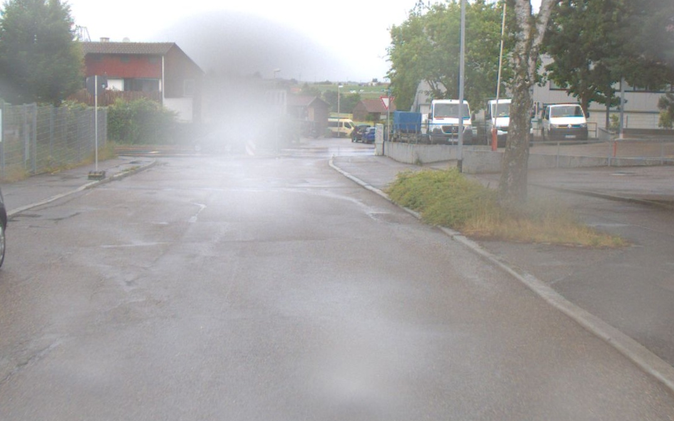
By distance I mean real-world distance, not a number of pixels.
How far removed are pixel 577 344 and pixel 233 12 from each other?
56.1 meters

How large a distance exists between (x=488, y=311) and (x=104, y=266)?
492cm

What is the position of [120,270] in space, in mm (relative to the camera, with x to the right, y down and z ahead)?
(-2401, 628, 11357)

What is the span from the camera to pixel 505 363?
6.94 meters

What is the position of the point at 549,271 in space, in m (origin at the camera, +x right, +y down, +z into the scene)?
(2.30, 0.63, 10.98)

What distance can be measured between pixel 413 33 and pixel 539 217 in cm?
4459

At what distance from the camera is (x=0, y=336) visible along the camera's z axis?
7796 millimetres

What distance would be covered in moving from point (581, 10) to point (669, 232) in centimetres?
404

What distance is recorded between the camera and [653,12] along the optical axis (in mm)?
16167

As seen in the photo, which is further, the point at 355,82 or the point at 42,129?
the point at 355,82

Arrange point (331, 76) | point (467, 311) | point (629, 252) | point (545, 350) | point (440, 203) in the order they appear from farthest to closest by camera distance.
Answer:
point (331, 76) → point (440, 203) → point (629, 252) → point (467, 311) → point (545, 350)

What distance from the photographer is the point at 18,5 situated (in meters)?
43.9

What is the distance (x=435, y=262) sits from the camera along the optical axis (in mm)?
12126

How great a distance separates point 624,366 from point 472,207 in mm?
9055

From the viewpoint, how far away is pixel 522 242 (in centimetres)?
1364

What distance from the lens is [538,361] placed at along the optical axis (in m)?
6.96

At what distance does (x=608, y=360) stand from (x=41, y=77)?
39472mm

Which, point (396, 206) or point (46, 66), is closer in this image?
point (396, 206)

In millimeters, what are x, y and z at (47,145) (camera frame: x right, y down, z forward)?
(-9499, -2031, 33292)

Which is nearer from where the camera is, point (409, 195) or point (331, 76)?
point (409, 195)

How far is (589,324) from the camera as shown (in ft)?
27.4

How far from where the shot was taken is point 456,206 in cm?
1662

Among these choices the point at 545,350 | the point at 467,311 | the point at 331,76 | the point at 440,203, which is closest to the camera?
the point at 545,350
